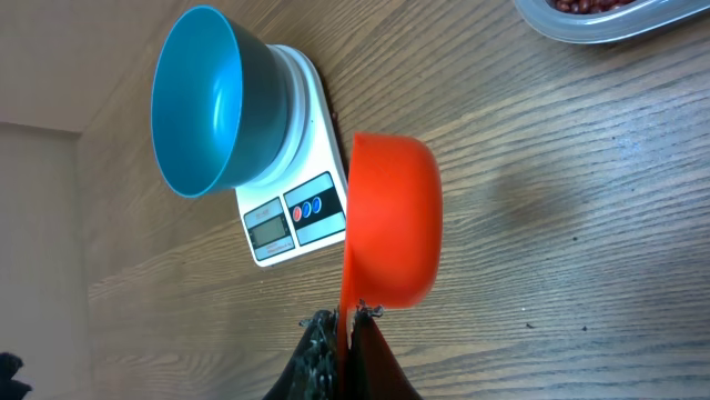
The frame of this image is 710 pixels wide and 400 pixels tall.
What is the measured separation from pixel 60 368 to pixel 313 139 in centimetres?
88.5

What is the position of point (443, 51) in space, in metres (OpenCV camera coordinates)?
(0.070, -0.113, 0.276)

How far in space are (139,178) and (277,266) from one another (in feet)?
1.34

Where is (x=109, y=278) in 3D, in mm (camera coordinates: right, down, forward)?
(-512, 168, 753)

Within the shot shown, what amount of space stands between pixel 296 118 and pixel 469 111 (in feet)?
0.49

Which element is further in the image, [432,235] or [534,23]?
[534,23]

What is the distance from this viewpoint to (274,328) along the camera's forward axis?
405 mm

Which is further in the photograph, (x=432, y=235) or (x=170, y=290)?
(x=170, y=290)

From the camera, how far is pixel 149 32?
2.005 feet

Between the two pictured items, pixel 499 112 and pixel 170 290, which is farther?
pixel 170 290

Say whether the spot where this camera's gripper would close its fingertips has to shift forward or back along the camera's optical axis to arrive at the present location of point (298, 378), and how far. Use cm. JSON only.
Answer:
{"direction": "back", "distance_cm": 3.5}

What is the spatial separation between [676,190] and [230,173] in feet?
0.96

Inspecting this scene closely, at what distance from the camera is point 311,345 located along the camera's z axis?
0.238 feet

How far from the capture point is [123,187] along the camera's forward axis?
69.9 centimetres

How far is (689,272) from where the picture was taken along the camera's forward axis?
0.19 metres

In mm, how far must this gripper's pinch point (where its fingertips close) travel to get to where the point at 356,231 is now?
27

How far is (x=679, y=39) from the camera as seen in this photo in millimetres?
191

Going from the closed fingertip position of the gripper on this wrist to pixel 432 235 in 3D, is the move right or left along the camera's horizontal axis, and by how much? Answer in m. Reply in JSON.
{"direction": "right", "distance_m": 0.024}

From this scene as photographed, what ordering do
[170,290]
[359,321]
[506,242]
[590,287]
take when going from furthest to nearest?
[170,290], [506,242], [590,287], [359,321]

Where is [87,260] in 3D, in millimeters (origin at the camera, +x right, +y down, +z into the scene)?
(-630, 148, 848)

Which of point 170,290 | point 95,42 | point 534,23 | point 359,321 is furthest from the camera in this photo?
point 95,42

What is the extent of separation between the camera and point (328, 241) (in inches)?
13.06

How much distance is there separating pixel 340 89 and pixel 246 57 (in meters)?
0.10

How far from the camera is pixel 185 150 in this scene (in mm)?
380

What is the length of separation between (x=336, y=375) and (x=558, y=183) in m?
0.21

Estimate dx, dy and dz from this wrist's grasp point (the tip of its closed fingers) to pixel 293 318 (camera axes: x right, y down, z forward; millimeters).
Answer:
(-63, 93, 290)

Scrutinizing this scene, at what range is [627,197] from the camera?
0.672 feet
